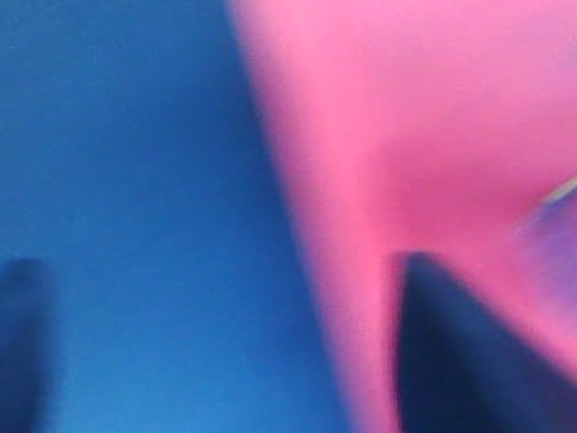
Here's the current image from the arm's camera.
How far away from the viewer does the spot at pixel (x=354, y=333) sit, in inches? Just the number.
11.8
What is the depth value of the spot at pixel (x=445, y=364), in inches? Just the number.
3.7
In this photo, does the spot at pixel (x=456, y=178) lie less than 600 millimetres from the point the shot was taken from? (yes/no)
Yes.
